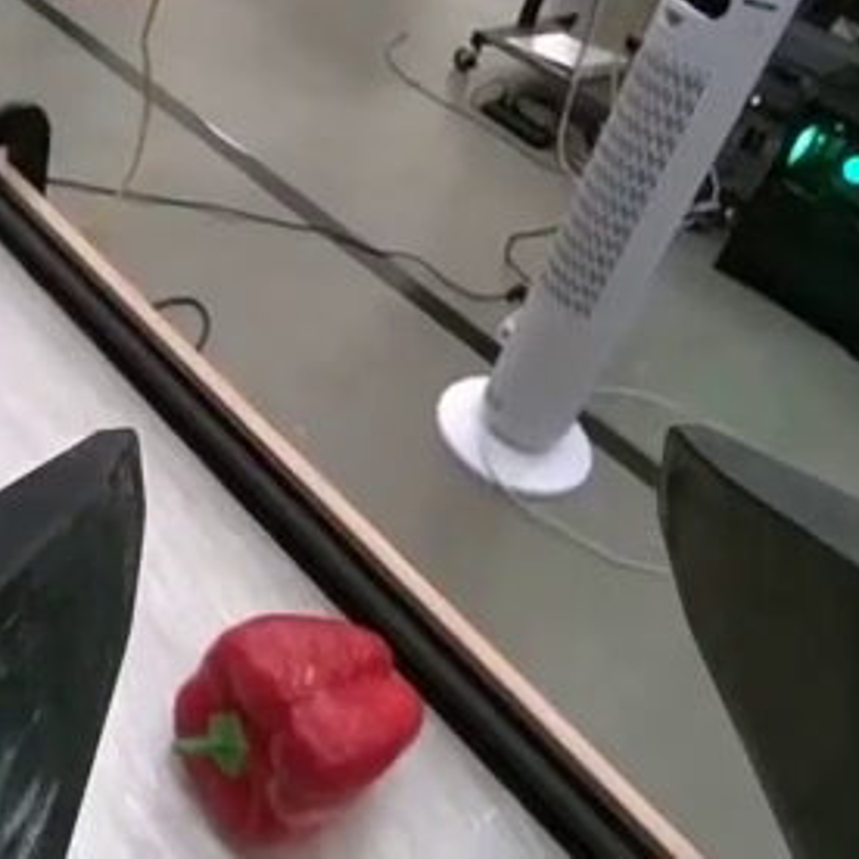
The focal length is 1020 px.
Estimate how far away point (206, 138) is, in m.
2.773
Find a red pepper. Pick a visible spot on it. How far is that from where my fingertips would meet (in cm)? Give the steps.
Where the fingertips would meet: pixel (408, 480), depth ≈ 10.9 cm
Red pepper: pixel (300, 704), depth ≈ 33.4 cm
Ahead = object depth − fingertip depth = 33.4 − 10.9 = 22.5 cm
Right of the fingertips ≈ -1.4 cm
Down from the fingertips ≈ 11.3 cm
Total distance = √(ahead² + right² + down²) = √(22.5² + (-1.4)² + 11.3²) = 25.2 cm
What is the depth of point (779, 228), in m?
2.716
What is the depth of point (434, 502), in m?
1.846
